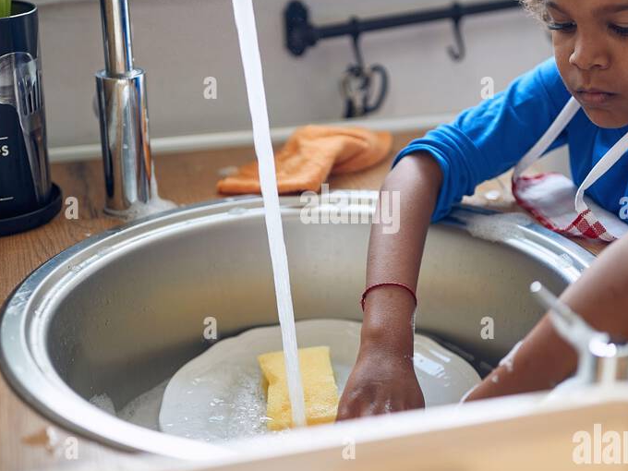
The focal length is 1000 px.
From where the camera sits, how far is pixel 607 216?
3.50 ft

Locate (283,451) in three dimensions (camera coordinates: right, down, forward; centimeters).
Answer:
(-1, 10, 48)

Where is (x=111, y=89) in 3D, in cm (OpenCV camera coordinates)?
(-22, -16, 107)

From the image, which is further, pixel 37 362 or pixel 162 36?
pixel 162 36

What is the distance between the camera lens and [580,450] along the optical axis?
0.49 metres

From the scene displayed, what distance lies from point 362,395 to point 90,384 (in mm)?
294

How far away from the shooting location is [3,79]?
101cm

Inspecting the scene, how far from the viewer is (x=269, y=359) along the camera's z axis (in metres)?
1.05

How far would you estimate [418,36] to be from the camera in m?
1.53

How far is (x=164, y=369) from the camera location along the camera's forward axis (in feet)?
3.78

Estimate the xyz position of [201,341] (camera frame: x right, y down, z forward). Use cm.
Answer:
(-13, 12, 118)

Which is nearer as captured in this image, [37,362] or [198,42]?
[37,362]

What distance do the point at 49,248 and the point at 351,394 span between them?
351 millimetres

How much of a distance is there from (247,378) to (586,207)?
0.42 metres

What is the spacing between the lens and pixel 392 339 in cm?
100

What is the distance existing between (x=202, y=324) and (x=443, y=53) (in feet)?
2.06

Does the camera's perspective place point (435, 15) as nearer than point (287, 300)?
No

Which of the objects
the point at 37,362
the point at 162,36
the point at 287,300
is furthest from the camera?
the point at 162,36

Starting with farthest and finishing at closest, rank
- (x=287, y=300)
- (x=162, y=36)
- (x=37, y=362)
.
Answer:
(x=162, y=36) > (x=287, y=300) > (x=37, y=362)

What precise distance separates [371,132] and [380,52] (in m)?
0.22

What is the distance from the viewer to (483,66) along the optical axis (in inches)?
62.0

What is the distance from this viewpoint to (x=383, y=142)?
4.34 ft

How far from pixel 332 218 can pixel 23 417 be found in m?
0.52
